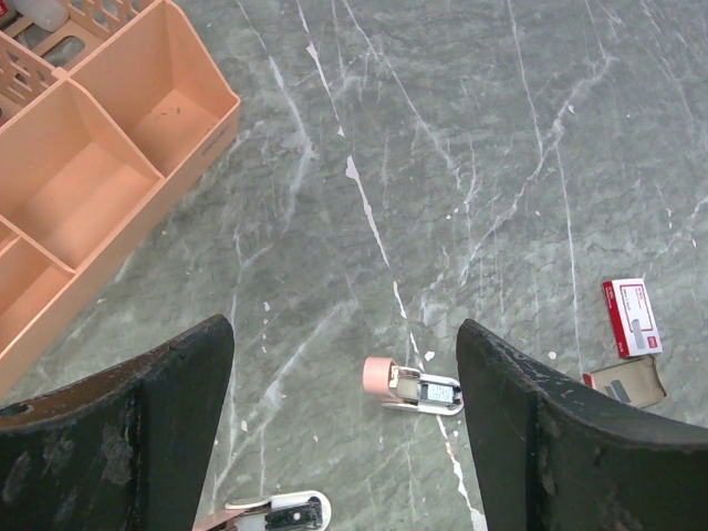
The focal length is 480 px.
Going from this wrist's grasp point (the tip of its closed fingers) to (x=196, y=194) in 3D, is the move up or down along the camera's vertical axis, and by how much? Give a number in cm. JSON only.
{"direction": "up", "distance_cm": 7.2}

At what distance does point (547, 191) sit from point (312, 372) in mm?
281

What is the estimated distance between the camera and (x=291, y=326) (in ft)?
1.135

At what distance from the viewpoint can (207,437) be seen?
0.126 m

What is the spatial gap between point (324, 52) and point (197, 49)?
0.143 m

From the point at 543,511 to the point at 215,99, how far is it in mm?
352

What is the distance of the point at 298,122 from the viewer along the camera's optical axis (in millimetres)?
401

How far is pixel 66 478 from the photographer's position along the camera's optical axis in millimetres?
66

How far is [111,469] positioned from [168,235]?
0.286 metres

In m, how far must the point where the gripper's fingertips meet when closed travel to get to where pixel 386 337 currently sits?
0.218

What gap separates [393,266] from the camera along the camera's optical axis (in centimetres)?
38.3

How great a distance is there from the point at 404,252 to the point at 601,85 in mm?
326

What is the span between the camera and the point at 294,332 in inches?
13.60

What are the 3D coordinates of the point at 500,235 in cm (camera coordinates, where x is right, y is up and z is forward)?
(13.0, 2.7, 42.0)

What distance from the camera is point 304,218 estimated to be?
37.5 cm

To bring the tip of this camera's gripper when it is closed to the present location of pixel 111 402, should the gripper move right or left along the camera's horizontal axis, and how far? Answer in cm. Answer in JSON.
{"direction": "left", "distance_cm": 3.8}

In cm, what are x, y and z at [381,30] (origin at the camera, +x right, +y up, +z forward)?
(2.6, 22.6, 45.8)

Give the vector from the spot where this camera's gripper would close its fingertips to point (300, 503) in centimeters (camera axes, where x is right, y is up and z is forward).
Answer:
(-3.1, -13.3, 15.3)

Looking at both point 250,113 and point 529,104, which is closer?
point 250,113

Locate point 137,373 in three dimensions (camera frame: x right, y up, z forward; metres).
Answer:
(-0.043, -0.021, 0.095)

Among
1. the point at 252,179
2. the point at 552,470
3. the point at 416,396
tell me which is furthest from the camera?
the point at 252,179

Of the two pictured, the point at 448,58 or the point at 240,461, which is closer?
the point at 240,461

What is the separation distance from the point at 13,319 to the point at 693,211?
60.9 cm

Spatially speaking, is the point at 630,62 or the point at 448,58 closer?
the point at 448,58

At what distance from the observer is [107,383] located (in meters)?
0.090

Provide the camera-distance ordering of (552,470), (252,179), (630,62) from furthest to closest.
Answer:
1. (630,62)
2. (252,179)
3. (552,470)

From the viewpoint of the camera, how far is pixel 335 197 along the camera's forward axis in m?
0.388
